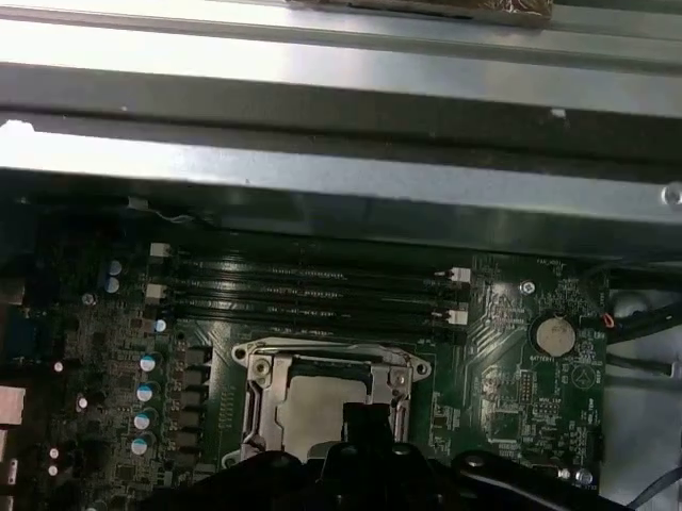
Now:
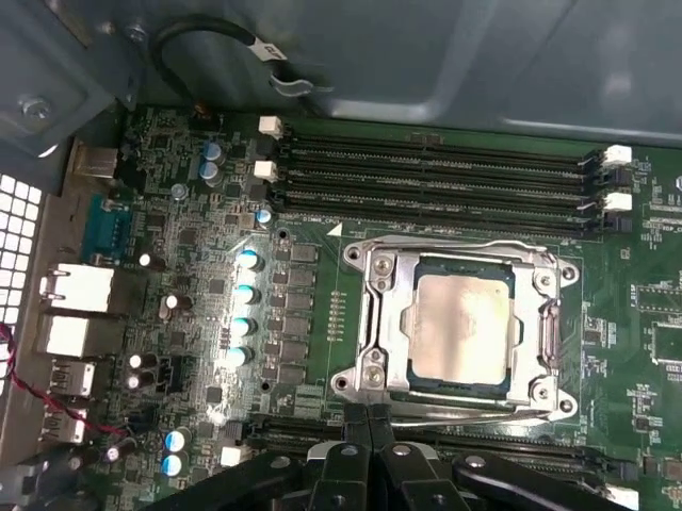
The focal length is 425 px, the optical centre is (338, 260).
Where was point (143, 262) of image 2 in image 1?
[57, 368]
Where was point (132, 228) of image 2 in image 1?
[51, 331]
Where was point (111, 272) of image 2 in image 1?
[23, 390]
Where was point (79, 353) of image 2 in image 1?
[1, 457]
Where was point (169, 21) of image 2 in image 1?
[50, 196]
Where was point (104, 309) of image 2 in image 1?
[19, 422]
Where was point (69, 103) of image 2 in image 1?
out of view
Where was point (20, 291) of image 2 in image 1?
out of view
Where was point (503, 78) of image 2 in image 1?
[348, 225]
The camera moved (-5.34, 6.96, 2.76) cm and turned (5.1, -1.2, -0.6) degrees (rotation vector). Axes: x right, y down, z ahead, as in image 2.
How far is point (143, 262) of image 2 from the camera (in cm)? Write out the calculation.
Match in image 1: (57, 368)
Lens distortion: small
Without the rotation = (57, 368) rotated by (-5.1, 1.2, 0.6) degrees = (61, 405)
Shift in y = 405 - 262 = 143 px
Pixels from centre = 405 - 260 = 145 px
Depth = (focal length * move down - pixels from centre * move ahead) / shift = (425 * 6.96 - 145 * 2.76) / 143 = (2958 - 400.2) / 143 = 2557.8 / 143 = 17.9 cm
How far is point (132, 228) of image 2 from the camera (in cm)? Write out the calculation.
Match in image 1: (51, 331)
Lens distortion: small
Without the rotation = (51, 331) rotated by (-5.1, 1.2, 0.6) degrees = (58, 366)
Shift in y = 366 - 228 = 138 px
Pixels from centre = 366 - 260 = 106 px
Depth = (focal length * move down - pixels from centre * move ahead) / shift = (425 * 6.96 - 106 * 2.76) / 138 = (2958 - 292.56) / 138 = 2665.44 / 138 = 19.3 cm
